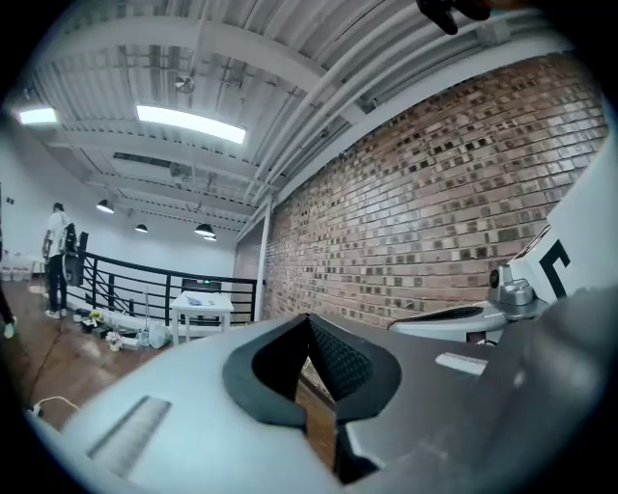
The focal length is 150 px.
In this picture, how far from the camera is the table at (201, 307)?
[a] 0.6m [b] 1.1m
[b]
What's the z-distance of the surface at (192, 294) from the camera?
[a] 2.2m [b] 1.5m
[b]
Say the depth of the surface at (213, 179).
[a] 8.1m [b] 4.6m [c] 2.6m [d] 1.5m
[c]
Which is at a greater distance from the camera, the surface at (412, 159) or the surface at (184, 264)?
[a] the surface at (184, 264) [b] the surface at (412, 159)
[a]
